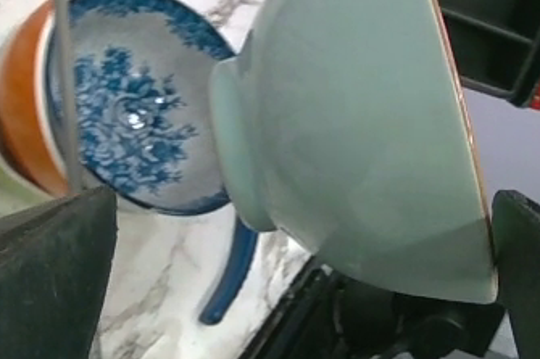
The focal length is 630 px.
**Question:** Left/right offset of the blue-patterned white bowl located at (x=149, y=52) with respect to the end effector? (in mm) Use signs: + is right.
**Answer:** -93

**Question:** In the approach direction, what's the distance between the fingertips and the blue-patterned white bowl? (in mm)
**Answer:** 171

